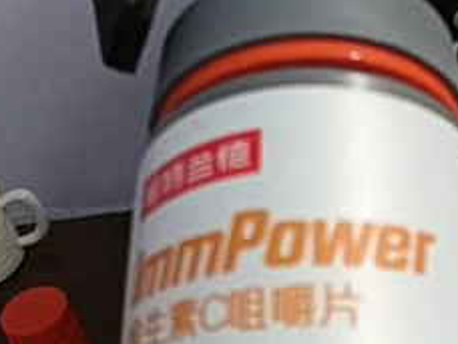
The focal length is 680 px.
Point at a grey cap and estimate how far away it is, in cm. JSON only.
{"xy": [306, 1], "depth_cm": 8.4}
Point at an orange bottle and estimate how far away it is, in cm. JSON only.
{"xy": [39, 322], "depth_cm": 43.7}
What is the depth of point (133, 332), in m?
0.076
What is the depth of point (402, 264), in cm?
7.0
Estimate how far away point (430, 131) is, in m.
0.080
